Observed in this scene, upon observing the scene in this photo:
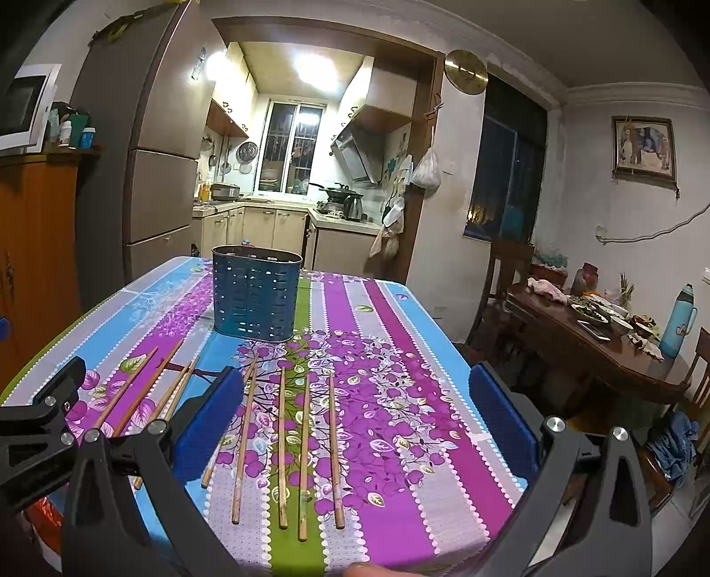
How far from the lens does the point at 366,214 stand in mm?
2678

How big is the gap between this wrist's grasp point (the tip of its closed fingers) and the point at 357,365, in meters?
0.309

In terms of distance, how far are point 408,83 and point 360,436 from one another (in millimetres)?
2122

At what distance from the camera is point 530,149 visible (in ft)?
5.606

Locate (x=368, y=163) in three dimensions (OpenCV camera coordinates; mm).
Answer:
(108, -1187, 2282)

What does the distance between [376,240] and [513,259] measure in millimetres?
1075

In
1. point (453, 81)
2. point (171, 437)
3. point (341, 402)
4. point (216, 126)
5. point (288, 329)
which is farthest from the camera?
point (216, 126)

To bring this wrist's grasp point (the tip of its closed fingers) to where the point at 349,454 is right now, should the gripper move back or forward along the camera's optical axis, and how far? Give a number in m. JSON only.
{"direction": "forward", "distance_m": 0.131}

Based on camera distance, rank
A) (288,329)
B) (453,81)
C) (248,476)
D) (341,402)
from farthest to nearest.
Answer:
(453,81) → (288,329) → (341,402) → (248,476)

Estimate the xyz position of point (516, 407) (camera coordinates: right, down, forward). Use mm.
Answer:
(56, 40, 78)

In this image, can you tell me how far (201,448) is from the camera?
70 millimetres

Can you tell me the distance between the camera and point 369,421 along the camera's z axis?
315mm

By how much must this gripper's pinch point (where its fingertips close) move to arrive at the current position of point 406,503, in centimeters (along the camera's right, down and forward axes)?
(4.7, 17.1, 7.7)

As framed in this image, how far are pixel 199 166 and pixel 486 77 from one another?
9.312ft

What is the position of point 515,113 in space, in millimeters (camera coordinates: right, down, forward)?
(1286, -1458, 1561)

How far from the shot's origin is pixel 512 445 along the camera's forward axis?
0.234 feet

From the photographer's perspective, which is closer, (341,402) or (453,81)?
(341,402)

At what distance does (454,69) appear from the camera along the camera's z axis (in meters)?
1.262

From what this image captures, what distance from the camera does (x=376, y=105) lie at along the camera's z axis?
156.0cm

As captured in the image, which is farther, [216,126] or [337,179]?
[337,179]

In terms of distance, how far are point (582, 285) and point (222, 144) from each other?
4.082 m

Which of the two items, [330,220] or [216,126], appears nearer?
[330,220]

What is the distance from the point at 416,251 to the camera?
5.517 feet

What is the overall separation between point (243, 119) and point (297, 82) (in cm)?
77.6

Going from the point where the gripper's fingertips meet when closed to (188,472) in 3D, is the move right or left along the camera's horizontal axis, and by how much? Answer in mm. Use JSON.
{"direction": "left", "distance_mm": 54}

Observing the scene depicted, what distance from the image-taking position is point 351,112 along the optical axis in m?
1.918

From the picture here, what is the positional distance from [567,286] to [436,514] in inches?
89.03
